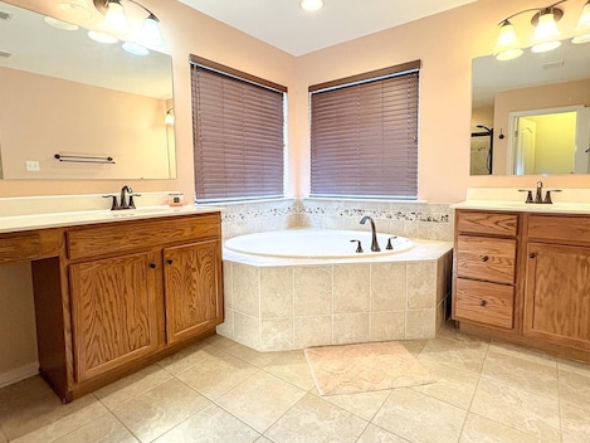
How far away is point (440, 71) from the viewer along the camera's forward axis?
2439 mm

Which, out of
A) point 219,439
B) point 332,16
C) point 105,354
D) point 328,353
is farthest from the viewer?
point 332,16

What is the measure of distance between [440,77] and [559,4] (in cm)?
78

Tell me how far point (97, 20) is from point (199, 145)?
0.97 metres

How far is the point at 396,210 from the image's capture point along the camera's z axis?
9.08 feet

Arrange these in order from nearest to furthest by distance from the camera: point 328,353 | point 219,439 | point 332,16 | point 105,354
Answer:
point 219,439
point 105,354
point 328,353
point 332,16

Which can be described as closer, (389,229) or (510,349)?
(510,349)

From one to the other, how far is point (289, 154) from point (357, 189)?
0.83 m

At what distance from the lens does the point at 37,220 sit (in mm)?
1482

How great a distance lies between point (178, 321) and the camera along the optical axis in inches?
74.5

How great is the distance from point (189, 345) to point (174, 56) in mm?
2017

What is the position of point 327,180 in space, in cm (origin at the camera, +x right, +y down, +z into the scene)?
(34, -43, 321)

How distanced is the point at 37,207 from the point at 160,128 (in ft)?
2.86

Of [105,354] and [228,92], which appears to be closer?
[105,354]

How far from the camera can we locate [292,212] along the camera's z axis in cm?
333

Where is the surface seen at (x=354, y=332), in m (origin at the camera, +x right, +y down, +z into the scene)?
(0.38, 0.70, 2.04)

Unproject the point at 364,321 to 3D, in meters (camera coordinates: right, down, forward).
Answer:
(0.44, 0.63, 2.04)

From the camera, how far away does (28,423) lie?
4.72 feet

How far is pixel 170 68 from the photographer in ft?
7.25

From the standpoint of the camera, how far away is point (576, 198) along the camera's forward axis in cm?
206

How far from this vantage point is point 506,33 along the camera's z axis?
6.92 feet

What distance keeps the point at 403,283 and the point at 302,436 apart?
1.08 meters

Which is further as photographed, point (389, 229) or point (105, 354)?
point (389, 229)
